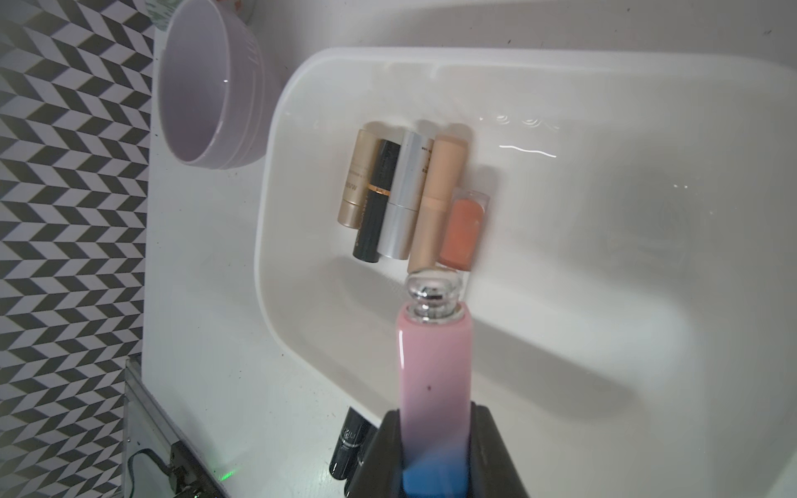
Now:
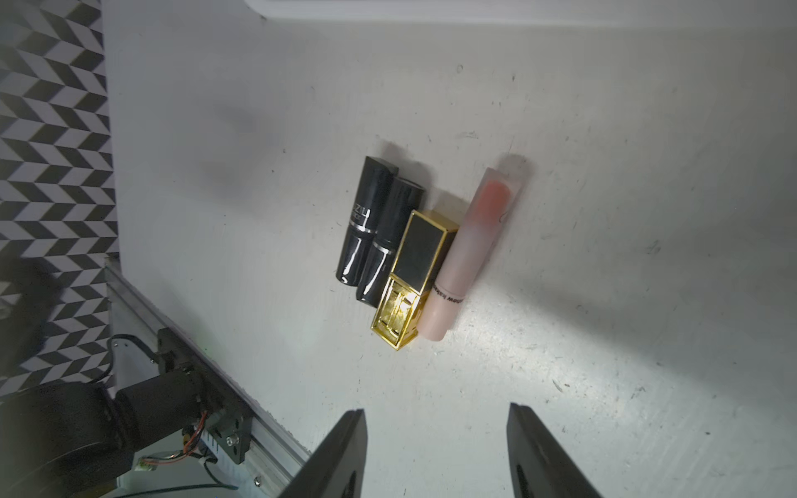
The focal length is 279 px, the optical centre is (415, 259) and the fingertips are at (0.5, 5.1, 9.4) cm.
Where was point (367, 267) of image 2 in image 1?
[352, 474]
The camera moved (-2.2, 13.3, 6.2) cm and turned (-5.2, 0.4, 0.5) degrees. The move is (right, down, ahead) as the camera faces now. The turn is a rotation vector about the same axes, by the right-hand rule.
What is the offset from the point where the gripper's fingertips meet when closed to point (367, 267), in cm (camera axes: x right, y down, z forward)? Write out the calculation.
Match in image 1: (352, 474)
Lens distortion: small, but non-square pixels can throw off triangulation
Depth by eye ~ 16.9 cm
Right of the camera = (x - centre x) * depth / focal length = (367 - 415) * 16.9 / 279 = -2.9 cm
Down from the camera = (y - centre y) * depth / focal length = (267 - 259) * 16.9 / 279 = 0.5 cm
From the fingertips = (right, down, depth) - fingertips = (-2.9, 0.5, 16.9) - (0.5, 5.1, 9.4) = (-3.4, -4.6, 7.5) cm
If I closed now, would that point be between the fingertips? no
